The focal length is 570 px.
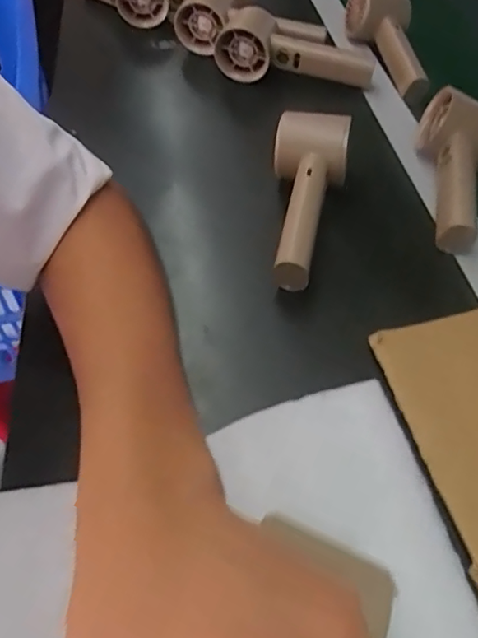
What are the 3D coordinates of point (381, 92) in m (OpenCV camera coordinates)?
(0.147, -0.234, 0.559)

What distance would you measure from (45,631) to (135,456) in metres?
0.130

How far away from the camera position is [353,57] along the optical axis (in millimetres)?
533

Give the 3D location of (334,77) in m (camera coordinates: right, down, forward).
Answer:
(0.096, -0.242, 0.545)

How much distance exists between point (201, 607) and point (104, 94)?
0.689m

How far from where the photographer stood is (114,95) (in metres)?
0.722

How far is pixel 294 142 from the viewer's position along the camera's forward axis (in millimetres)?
433

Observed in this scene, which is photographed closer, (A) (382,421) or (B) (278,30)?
(A) (382,421)

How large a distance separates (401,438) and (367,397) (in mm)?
29

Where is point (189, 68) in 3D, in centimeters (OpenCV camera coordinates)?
(-5.5, -28.2, 62.3)

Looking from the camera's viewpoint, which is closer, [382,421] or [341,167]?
[382,421]

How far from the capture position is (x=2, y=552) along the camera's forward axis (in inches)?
11.97

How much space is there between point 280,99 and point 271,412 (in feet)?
1.204

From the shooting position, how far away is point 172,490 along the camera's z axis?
0.209m

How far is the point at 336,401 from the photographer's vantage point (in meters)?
0.332

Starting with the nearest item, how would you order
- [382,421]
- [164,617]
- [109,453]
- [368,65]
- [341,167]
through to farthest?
[164,617] → [109,453] → [382,421] → [341,167] → [368,65]

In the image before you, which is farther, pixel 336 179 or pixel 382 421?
pixel 336 179

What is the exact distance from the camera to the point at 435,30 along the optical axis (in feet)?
3.692

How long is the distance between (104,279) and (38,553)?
136mm

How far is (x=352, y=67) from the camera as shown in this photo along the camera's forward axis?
20.80 inches

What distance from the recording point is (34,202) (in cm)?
29.5

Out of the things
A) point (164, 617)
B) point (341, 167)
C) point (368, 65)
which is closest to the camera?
point (164, 617)

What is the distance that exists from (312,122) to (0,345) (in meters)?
0.445
